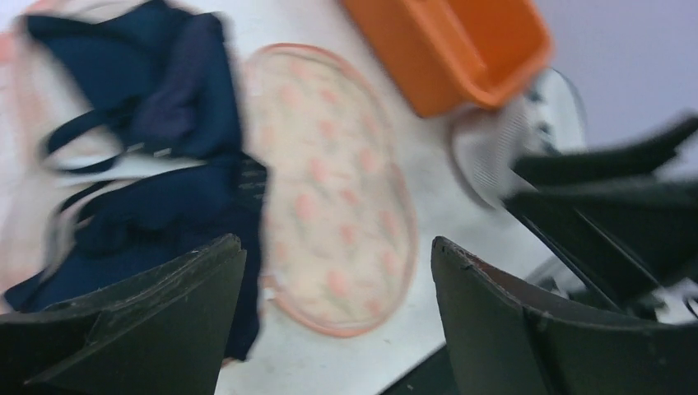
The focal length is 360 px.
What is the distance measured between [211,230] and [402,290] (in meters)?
0.22

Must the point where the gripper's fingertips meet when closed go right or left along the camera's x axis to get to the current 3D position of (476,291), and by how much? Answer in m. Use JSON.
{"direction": "right", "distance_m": 0.039}

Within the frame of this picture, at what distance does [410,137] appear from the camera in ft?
1.56

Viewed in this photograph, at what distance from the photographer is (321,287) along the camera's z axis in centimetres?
35.1

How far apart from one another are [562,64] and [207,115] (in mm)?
630

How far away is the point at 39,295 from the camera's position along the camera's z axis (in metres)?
0.21

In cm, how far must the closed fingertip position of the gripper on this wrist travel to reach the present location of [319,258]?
21.4

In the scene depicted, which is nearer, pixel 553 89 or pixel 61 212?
pixel 61 212

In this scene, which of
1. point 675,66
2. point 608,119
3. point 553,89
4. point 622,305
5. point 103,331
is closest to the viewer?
point 103,331

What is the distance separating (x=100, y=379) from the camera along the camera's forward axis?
0.07 metres

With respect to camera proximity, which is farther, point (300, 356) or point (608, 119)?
point (608, 119)

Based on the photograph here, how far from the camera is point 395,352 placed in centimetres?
37.4

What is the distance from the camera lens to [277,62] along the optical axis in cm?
39.9

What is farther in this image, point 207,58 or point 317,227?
point 317,227

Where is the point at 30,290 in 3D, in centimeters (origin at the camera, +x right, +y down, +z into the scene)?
(-19.3, 5.4, 21.5)

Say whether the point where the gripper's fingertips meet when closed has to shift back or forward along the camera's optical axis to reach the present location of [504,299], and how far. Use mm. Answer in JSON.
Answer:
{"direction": "back", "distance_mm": 69}

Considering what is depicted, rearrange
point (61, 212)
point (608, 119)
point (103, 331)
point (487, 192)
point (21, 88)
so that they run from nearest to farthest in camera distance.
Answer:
point (103, 331), point (61, 212), point (21, 88), point (487, 192), point (608, 119)

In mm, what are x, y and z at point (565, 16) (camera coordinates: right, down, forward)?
(381, -322, 612)

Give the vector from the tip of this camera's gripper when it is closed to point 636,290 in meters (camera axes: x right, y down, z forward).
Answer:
(0.155, 0.029, 0.033)

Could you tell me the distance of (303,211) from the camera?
363mm

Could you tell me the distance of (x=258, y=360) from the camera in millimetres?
302

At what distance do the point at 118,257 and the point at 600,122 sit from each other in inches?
28.58

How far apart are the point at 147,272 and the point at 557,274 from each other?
0.60 meters

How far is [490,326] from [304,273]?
10.80 inches

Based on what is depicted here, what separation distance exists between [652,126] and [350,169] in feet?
1.69

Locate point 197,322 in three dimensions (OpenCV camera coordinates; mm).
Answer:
(-44, 35, 104)

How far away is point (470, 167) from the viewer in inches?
18.41
